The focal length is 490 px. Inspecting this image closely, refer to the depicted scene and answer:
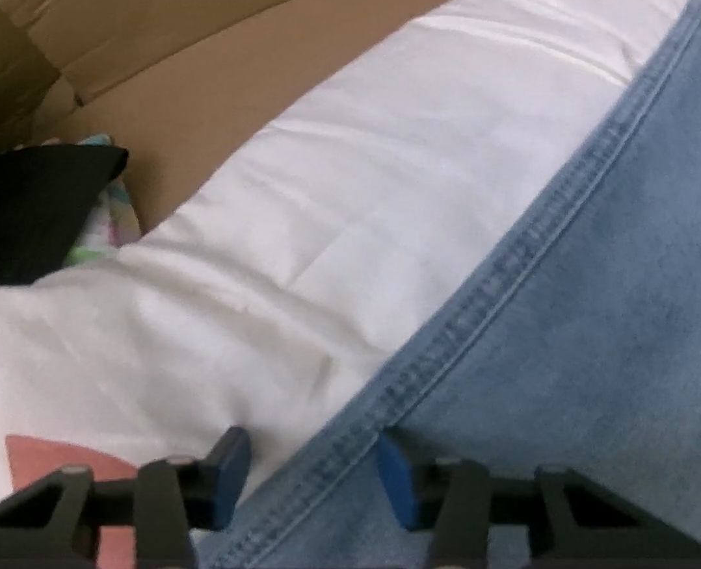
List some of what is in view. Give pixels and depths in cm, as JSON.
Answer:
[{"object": "black cloth", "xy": [23, 212], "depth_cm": 20.7}, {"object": "white printed bedsheet", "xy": [316, 206], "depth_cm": 19.1}, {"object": "light blue denim garment", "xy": [641, 323], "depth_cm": 14.7}]

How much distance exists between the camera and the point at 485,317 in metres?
0.153

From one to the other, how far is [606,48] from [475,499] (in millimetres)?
226

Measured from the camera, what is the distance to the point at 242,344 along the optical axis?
0.161 m

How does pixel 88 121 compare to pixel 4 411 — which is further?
pixel 88 121

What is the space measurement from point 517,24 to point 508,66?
0.038 meters

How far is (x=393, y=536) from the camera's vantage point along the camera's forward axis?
0.129 m

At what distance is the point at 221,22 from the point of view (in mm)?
301

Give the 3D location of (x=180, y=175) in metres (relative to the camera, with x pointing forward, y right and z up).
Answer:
(0.244, -0.090, 0.060)

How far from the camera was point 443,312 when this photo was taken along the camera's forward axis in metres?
0.156

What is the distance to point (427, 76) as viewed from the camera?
0.217m

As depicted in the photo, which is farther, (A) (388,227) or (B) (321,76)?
(B) (321,76)

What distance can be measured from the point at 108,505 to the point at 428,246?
0.431ft

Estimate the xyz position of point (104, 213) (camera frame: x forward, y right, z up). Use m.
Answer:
(0.219, -0.122, 0.038)

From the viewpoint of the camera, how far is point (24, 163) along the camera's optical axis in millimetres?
221

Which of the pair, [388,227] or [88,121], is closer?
[388,227]

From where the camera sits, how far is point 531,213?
0.168m

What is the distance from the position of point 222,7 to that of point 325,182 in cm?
19.8
